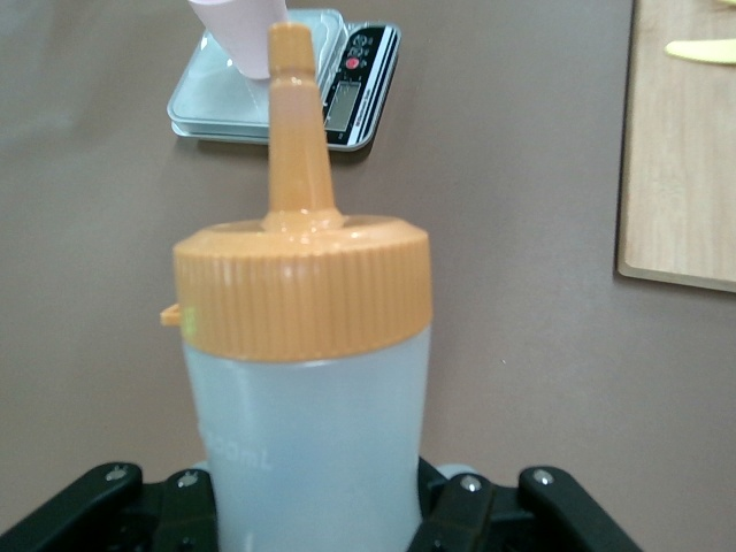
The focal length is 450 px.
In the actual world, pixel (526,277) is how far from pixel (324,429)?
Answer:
10.9 inches or so.
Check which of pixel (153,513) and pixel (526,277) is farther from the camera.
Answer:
That would be pixel (526,277).
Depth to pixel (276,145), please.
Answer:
The camera is 4.0 inches from pixel (276,145).
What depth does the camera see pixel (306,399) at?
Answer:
I'd estimate 2.9 inches.
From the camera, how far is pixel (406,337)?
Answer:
Its depth is about 7.2 inches.
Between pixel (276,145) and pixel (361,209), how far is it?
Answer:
They're about 10.7 inches apart.
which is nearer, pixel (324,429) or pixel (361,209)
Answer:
It's pixel (324,429).
